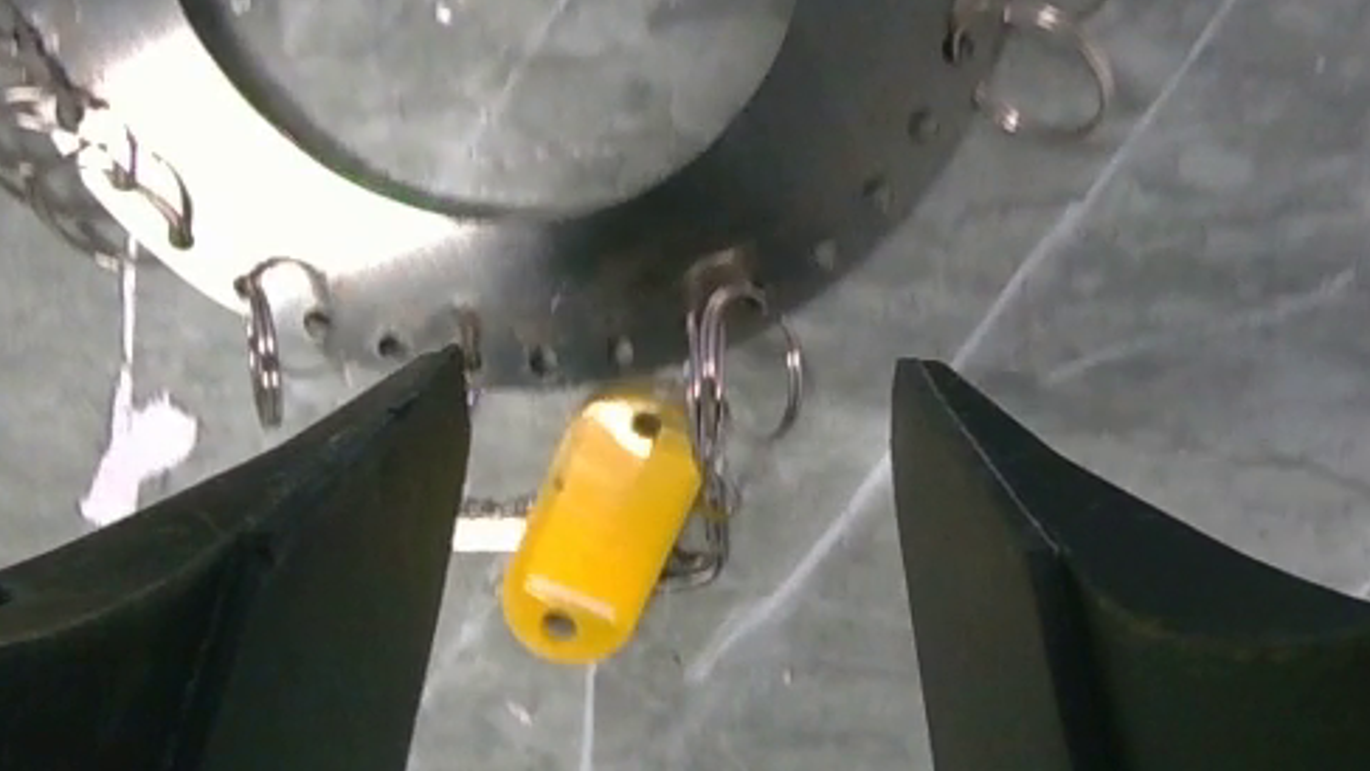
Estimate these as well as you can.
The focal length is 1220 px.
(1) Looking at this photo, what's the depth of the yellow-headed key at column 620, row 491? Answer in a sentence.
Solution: I'd say 0.185 meters.
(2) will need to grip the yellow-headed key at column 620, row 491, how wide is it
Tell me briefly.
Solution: Approximately 0.022 meters.
